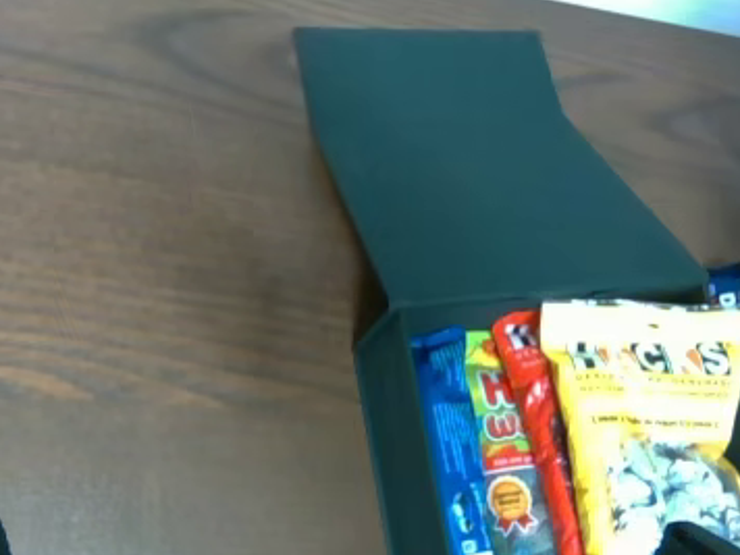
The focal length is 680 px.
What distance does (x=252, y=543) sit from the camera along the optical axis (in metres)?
0.36

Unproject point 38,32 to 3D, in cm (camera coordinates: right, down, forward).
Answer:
(-21.9, -16.1, 43.7)

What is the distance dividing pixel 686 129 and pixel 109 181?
448 millimetres

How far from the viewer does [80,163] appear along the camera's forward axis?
0.41 meters

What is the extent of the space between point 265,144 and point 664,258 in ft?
0.86

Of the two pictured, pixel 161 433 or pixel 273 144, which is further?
pixel 273 144

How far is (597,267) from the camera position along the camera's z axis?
0.41 m

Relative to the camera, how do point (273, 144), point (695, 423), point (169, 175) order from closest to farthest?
point (695, 423) → point (169, 175) → point (273, 144)

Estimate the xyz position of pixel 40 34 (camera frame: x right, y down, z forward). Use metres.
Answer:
(-0.217, -0.160, 0.437)

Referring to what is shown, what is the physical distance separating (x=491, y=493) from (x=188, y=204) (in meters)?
0.25

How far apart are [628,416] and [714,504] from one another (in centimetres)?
6.1

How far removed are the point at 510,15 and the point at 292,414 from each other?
369 mm

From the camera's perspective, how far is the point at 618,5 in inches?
23.60

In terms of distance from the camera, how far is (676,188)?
541 mm

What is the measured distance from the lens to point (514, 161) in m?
0.49

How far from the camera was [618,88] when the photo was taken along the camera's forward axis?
22.18 inches

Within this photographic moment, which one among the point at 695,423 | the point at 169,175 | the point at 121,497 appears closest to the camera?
the point at 121,497

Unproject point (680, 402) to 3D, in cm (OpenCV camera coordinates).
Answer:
(16.8, 6.8, 37.4)

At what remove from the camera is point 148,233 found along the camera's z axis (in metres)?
0.41

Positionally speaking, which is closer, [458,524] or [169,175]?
[458,524]

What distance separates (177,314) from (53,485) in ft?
0.38

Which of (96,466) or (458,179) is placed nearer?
(96,466)

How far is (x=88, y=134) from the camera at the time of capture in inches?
16.59
